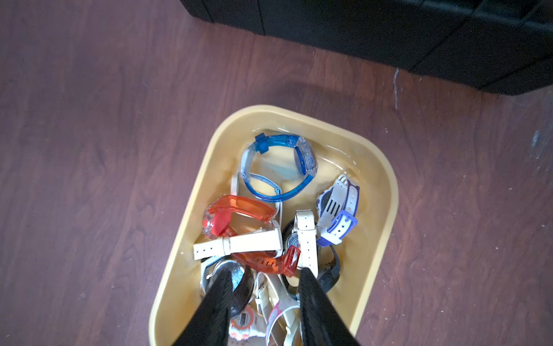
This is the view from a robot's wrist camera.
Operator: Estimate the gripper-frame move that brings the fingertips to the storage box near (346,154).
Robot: The TCP reaches the storage box near (346,154) after a tool-frame translation of 3.0 in right, 0.6 in up and 4.8 in forward.
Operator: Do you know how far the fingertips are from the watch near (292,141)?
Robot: The distance from the fingertips to the watch near (292,141) is 5.5 in.
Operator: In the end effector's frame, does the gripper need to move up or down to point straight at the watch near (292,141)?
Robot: In the gripper's frame, the vertical direction toward the watch near (292,141) is up.
